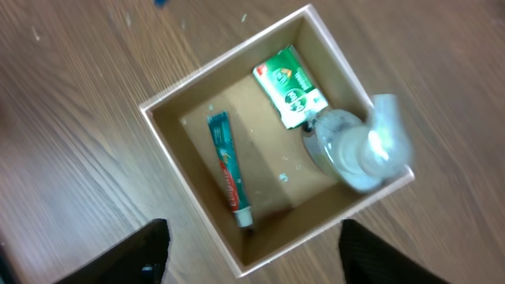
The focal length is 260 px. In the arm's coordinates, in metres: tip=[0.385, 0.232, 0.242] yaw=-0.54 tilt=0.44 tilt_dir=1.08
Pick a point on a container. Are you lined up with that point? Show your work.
Container: at (301, 199)
Spot straight below the gripper: (255, 169)
Gap right in the picture: about 0.060 m
Gap up in the picture: about -0.038 m
Picture right, in the arm's axes = (cos(yaw), sin(yaw)) = (cos(-0.54), sin(-0.54)) = (0.858, -0.514)
Picture up, in the arm's axes = (-sin(yaw), cos(yaw)) = (0.514, 0.858)
Move = gap right * picture right + gap up * picture up = 0.060 * (0.858, -0.514) + (-0.038) * (0.514, 0.858) = (0.032, -0.063) m
Goal = tip + move = (0.385, 0.232) + (0.032, -0.063) = (0.417, 0.169) m
Distance to move = sqrt(0.032^2 + (-0.063)^2) = 0.071 m
Lined up (within 0.02 m)? 0.071 >= 0.02, so no
